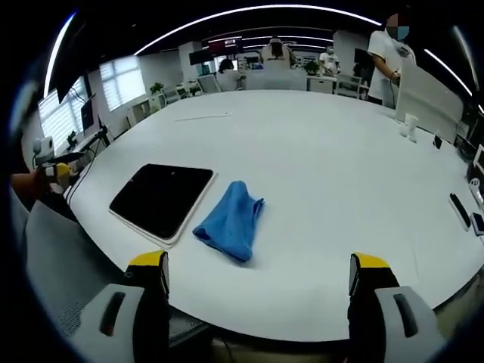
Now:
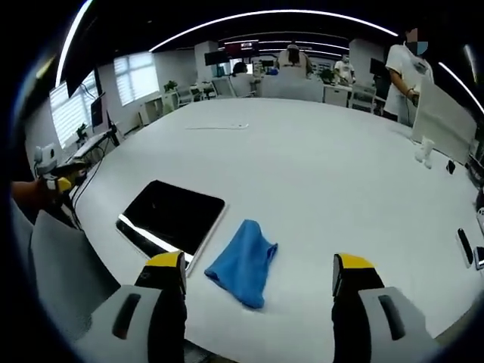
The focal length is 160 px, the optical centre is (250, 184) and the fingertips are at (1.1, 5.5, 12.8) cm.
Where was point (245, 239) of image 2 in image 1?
[232, 198]
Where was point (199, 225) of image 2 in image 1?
[188, 194]
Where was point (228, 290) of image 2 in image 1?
[217, 246]
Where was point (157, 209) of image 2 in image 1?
[149, 188]
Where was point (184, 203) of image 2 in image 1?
[175, 178]
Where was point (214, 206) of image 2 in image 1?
[203, 177]
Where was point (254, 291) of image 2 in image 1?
[242, 244]
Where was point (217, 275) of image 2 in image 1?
[205, 231]
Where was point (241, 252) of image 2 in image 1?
[229, 209]
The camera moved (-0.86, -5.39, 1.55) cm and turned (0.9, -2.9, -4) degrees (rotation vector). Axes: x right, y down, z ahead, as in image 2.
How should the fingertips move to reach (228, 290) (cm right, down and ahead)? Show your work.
Match in image 1: (217, 246)
Lens distortion: too large to triangulate
Estimated depth: about 15.3 cm
Right of the camera: about -2.5 cm
Down from the camera: about 12.2 cm
From the fingertips = (right, down, depth) - fingertips = (-2.5, 12.2, 15.3) - (1.1, 5.5, 12.8) = (-3.6, 6.7, 2.5) cm
Between the fingers? no
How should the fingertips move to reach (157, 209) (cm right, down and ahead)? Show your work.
Match in image 1: (149, 188)
Lens distortion: too large to triangulate
Estimated depth: about 27.8 cm
Right of the camera: about -18.6 cm
Down from the camera: about 5.1 cm
From the fingertips = (right, down, depth) - fingertips = (-18.6, 5.1, 27.8) - (1.1, 5.5, 12.8) = (-19.7, -0.4, 15.0) cm
Between the fingers? no
